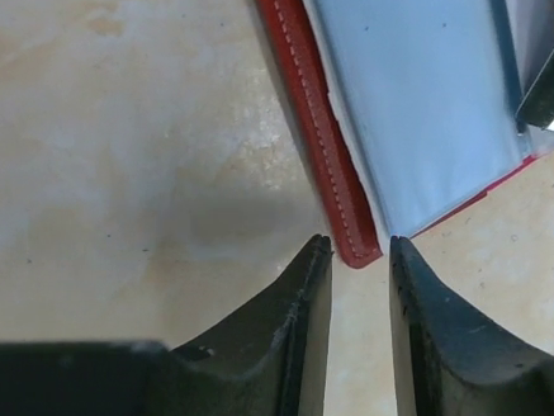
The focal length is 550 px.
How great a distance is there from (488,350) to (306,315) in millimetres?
38

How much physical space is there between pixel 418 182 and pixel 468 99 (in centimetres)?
3.1

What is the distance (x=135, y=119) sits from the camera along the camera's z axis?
13.7cm

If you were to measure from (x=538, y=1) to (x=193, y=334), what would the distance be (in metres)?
0.148

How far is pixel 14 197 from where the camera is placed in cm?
13.1

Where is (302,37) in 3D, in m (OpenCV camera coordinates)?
(0.007, -0.045, 0.144)

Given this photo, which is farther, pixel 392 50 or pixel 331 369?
pixel 331 369

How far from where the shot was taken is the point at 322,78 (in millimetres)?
148

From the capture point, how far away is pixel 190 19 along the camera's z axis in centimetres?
13.7

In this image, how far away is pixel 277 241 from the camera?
0.521 feet

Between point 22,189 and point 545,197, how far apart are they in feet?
0.578

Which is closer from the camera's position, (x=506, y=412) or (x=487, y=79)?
(x=506, y=412)

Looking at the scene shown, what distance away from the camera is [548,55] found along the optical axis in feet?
0.562

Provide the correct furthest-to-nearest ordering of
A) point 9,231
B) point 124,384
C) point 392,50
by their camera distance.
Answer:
1. point 392,50
2. point 9,231
3. point 124,384

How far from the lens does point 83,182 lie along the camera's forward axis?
0.444ft

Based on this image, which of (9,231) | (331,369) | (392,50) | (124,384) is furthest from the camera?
(331,369)

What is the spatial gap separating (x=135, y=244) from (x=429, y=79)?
94mm

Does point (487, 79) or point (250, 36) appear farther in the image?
point (487, 79)

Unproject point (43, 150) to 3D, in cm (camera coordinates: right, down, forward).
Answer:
(-5.2, -1.3, 13.1)

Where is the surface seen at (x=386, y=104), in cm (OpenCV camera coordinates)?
(3.2, -3.0, 15.4)

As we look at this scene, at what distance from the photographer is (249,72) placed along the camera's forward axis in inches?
5.73

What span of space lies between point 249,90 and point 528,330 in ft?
0.496

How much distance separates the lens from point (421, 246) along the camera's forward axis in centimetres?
18.1
